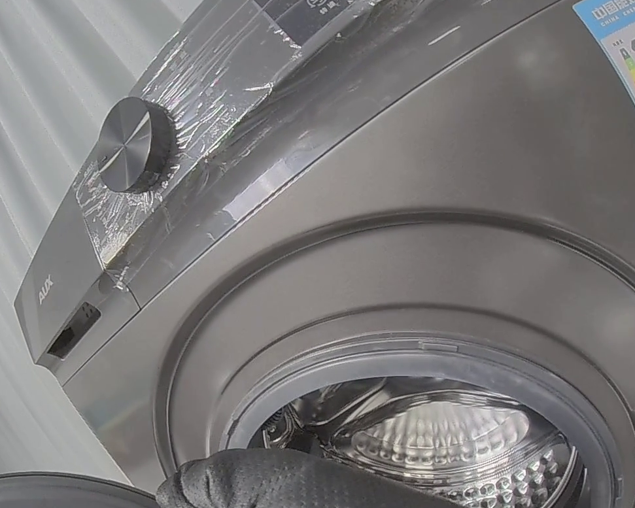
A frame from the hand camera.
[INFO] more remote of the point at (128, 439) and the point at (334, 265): the point at (128, 439)
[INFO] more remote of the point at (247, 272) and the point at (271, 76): the point at (247, 272)
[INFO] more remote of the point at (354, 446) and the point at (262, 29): the point at (354, 446)
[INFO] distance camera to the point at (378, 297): 19.0 centimeters
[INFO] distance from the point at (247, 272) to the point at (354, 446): 49.1 centimeters
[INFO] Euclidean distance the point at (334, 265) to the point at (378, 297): 3.0 centimeters
